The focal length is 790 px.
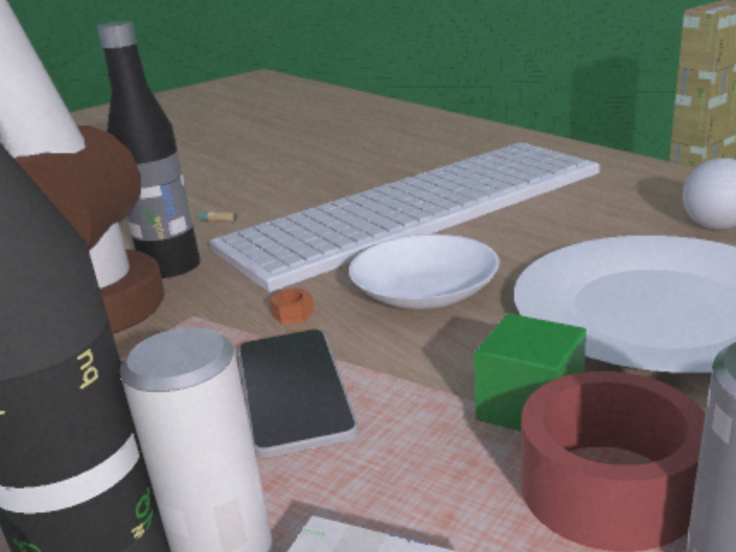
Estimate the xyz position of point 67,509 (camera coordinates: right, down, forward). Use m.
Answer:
(-0.139, 0.108, 0.359)

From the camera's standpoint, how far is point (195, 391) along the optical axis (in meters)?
0.348

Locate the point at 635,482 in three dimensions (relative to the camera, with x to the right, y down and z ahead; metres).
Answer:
(0.132, 0.102, 0.384)

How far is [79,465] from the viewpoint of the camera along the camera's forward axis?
0.354m

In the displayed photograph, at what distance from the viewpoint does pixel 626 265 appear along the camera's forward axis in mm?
693

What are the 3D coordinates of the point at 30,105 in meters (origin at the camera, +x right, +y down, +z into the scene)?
(-0.261, -0.131, 0.619)

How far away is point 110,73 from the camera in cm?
70.4

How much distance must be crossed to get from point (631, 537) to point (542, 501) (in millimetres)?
49

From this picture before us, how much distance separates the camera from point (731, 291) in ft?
2.097

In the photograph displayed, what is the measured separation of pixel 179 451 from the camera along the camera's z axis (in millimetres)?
359

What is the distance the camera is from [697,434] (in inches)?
16.21

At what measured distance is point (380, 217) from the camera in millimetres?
818

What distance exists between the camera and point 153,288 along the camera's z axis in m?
0.698
